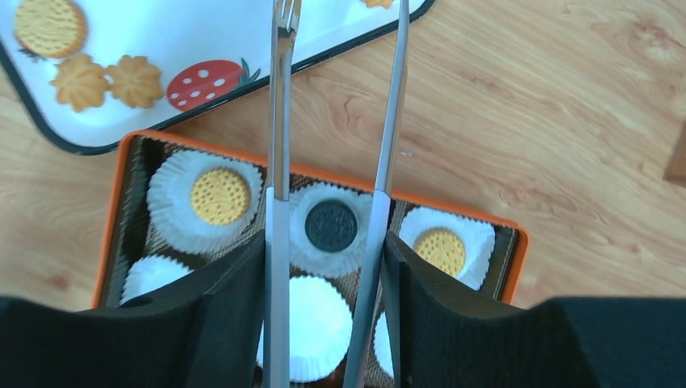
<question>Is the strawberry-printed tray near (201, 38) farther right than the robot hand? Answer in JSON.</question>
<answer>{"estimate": false}</answer>
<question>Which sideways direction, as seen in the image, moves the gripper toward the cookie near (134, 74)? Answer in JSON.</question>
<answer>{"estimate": "left"}</answer>
